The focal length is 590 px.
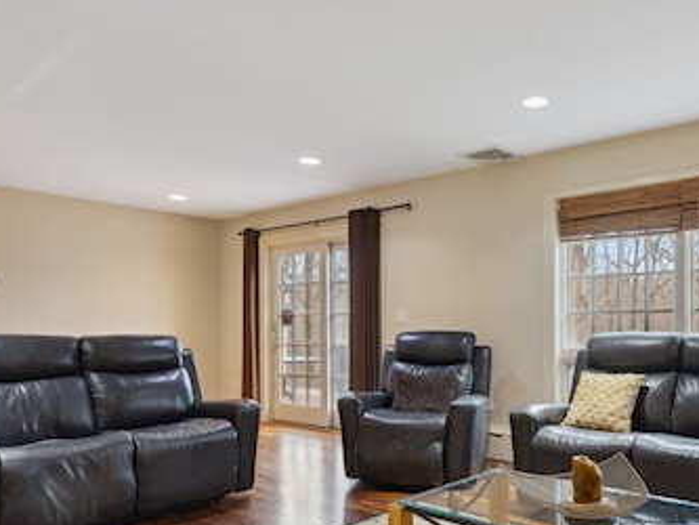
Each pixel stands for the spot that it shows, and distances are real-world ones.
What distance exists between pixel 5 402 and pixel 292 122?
7.51ft

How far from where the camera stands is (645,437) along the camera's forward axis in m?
2.76

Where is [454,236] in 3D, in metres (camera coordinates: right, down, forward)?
(0.92, -0.22, 5.02)

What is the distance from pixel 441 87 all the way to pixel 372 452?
2297 millimetres

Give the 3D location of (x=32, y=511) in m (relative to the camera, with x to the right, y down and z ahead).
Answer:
(-1.42, 1.16, 2.99)

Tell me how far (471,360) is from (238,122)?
227 centimetres

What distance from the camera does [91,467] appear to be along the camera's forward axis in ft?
10.5

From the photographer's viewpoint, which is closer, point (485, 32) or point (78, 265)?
point (485, 32)

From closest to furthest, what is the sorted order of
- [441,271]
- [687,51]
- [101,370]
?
[687,51] < [101,370] < [441,271]

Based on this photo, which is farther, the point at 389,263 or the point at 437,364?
the point at 389,263

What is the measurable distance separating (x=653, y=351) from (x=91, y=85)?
11.7 feet

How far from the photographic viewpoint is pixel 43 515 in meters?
3.01

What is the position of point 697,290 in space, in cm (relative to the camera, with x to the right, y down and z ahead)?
(233, 17, 356)

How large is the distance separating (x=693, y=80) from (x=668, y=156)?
799 millimetres

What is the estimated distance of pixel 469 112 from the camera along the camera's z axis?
370cm

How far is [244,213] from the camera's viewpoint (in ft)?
23.8

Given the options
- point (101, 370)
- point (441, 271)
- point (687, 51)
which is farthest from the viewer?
point (441, 271)

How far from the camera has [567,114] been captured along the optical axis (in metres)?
3.63

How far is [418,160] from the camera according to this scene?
483cm

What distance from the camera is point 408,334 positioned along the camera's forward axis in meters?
4.62

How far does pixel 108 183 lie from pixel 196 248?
160 cm

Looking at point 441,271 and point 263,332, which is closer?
point 441,271

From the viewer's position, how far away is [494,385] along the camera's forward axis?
4567 millimetres
